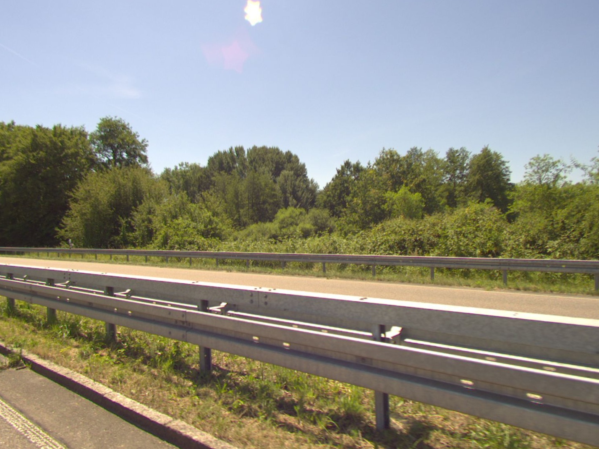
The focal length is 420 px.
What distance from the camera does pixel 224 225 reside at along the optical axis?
2965 centimetres

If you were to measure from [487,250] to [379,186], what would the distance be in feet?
69.5

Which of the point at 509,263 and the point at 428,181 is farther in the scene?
the point at 428,181

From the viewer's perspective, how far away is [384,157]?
123 feet

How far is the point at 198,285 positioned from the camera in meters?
12.4

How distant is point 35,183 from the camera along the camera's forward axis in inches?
1718

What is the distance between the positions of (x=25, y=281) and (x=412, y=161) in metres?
33.7

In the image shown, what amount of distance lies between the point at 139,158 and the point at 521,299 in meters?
48.6

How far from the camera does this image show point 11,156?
45.0m

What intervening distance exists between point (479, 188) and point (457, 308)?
62.1 m

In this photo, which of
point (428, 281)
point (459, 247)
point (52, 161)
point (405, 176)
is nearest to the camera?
point (428, 281)

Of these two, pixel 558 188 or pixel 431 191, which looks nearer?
pixel 558 188

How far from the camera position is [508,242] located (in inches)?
578

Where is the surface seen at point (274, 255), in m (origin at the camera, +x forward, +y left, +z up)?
(16.86, 1.04, -1.23)

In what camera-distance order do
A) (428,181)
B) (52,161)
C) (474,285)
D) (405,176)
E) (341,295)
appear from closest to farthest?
(341,295) < (474,285) < (428,181) < (405,176) < (52,161)

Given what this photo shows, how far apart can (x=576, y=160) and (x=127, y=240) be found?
31783 millimetres

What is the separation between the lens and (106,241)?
3633 centimetres

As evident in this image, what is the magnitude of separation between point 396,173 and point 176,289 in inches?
1084

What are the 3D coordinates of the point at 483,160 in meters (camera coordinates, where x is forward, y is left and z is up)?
(64.81, -27.32, 9.19)

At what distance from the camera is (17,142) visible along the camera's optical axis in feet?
148

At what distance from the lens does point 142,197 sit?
39.6 meters

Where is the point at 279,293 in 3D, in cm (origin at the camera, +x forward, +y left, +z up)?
(1066, 52, -172)

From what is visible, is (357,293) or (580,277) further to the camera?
(580,277)
